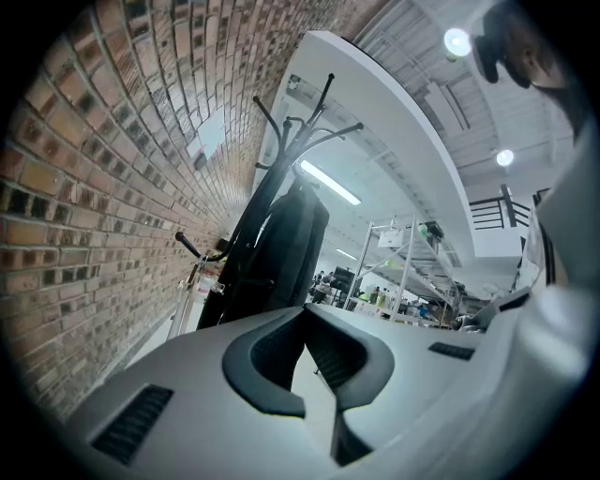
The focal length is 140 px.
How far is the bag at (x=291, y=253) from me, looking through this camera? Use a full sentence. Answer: Along the camera's viewing axis, the bag at (x=291, y=253) is 26 cm out.
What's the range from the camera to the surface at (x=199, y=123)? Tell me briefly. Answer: The depth of the surface at (x=199, y=123) is 46 cm.
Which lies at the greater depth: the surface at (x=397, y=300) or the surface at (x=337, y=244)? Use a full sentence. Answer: Of the surface at (x=397, y=300) and the surface at (x=337, y=244), the more distant from the viewpoint is the surface at (x=337, y=244).
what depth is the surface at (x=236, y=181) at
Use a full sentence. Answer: Measured from the camera, the surface at (x=236, y=181) is 166 cm away.
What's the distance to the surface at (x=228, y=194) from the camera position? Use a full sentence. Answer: Judging by eye, the surface at (x=228, y=194) is 162 cm from the camera.
